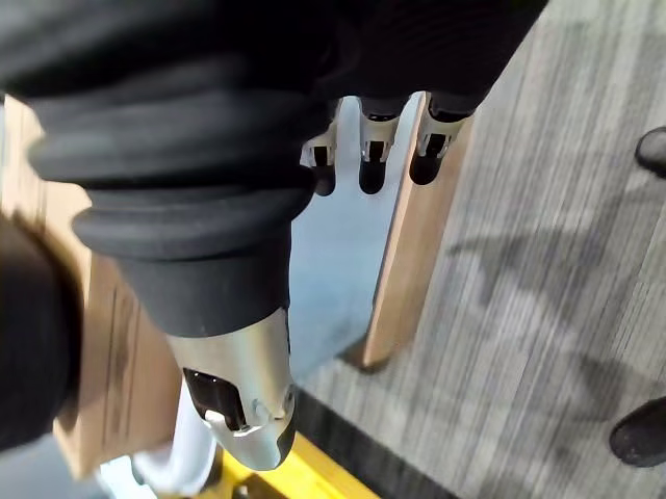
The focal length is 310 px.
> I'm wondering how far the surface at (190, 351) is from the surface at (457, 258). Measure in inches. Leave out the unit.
23.3
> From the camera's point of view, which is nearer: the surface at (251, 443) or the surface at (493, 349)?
surface at (251, 443)
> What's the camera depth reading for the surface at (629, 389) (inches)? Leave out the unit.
18.3
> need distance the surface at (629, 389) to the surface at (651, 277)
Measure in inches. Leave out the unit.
6.7
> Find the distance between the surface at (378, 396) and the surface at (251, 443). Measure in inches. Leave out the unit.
26.7
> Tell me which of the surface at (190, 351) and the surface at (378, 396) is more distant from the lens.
surface at (378, 396)
